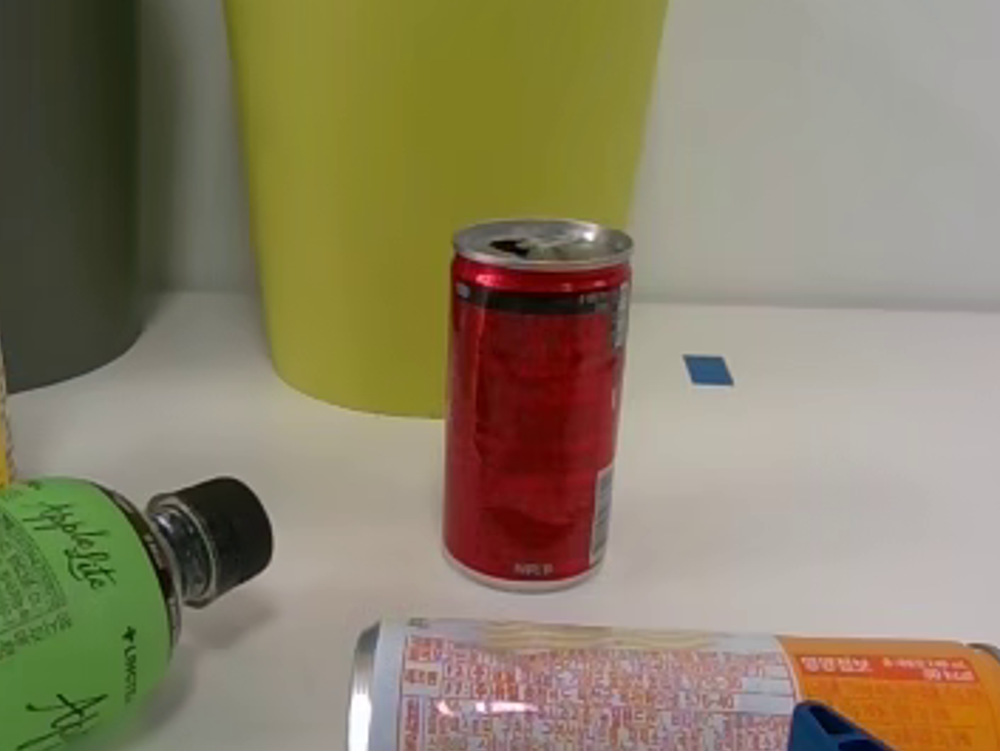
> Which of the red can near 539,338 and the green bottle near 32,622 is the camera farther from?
The red can
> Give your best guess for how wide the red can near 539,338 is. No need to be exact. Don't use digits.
Five centimetres
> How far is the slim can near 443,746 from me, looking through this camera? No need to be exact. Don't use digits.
Twenty-one centimetres
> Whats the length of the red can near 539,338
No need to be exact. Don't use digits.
Eleven centimetres
